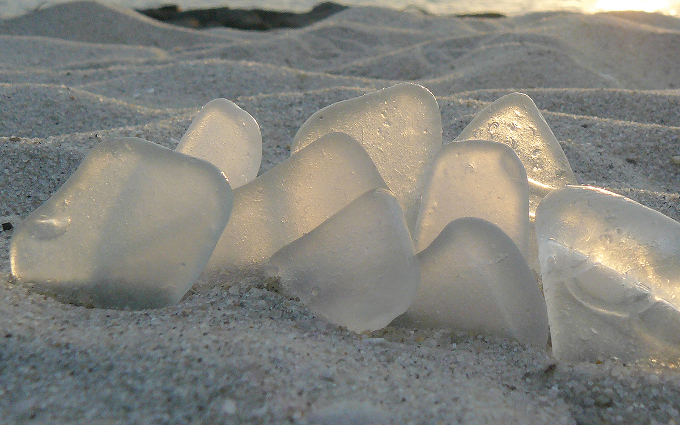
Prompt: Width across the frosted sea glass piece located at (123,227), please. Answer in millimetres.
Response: around 31 mm

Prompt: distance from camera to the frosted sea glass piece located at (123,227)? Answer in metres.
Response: around 0.106 m

